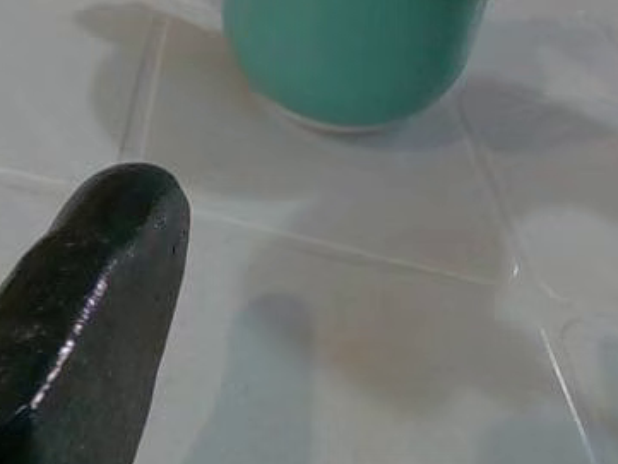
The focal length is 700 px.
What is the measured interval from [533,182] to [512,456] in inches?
4.05

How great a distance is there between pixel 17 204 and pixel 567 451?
13.6cm

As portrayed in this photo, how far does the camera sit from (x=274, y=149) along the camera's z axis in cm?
20.2

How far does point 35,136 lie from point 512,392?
13.5 cm

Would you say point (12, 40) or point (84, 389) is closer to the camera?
point (84, 389)

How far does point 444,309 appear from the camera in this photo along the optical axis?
0.172 metres

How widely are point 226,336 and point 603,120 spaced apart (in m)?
0.189

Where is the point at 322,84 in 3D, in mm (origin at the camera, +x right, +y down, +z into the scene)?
(4, -41, 192)

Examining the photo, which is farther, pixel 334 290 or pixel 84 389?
pixel 334 290

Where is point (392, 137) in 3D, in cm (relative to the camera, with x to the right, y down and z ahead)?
(2.7, -3.0, 22.0)

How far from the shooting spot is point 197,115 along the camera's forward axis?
20.6cm

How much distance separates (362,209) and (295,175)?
0.84 inches

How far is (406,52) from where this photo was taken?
185 mm

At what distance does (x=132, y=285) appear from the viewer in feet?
0.260

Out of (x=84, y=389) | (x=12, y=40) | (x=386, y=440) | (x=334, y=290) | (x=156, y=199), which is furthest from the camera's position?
(x=12, y=40)

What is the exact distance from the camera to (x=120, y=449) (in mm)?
81

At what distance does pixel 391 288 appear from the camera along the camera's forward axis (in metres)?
0.173

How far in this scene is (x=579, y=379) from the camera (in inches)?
6.52

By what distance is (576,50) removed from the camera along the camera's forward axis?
31.1 centimetres

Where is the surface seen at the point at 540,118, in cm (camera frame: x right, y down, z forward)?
(8.8, -4.3, 25.4)

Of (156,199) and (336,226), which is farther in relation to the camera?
(336,226)

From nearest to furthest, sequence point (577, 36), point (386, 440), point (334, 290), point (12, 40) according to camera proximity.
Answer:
1. point (386, 440)
2. point (334, 290)
3. point (12, 40)
4. point (577, 36)

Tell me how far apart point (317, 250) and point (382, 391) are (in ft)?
0.136
